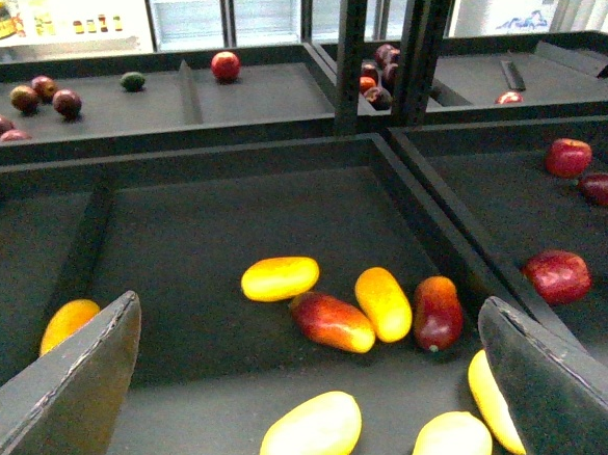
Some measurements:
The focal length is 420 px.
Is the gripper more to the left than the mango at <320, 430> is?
yes
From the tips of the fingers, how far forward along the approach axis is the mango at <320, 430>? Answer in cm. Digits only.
17.6
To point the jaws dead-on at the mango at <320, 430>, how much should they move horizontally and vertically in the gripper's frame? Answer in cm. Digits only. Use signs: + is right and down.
3.7, 32.6
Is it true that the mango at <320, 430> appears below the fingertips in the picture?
yes
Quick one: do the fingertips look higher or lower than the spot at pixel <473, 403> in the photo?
higher
